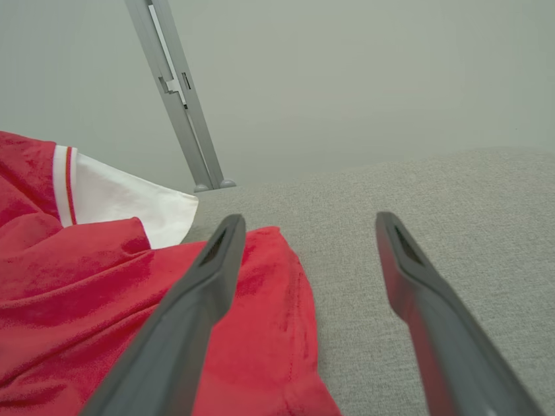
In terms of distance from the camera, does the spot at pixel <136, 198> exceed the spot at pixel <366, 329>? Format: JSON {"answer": true}
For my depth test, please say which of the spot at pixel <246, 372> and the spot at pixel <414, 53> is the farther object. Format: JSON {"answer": "spot at pixel <414, 53>"}
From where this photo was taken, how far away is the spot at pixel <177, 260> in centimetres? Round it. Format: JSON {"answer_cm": 26}
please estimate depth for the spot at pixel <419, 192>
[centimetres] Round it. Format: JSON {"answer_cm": 36}
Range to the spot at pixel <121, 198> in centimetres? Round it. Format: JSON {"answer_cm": 32}
